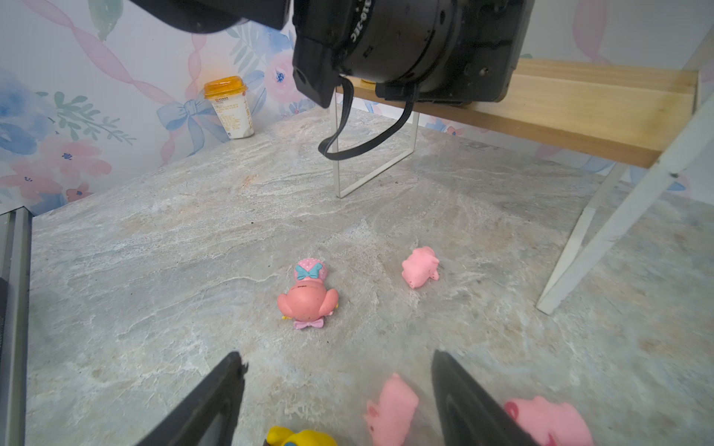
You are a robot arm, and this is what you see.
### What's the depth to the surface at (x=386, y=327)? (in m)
0.246 m from the camera.

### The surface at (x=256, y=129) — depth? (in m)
Around 0.643 m.

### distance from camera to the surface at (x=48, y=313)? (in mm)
283 mm or so.

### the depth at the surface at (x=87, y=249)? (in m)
Somewhere near 0.357 m.

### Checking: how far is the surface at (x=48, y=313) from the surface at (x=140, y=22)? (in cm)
approx 48.3 cm

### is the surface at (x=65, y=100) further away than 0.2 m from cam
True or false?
true

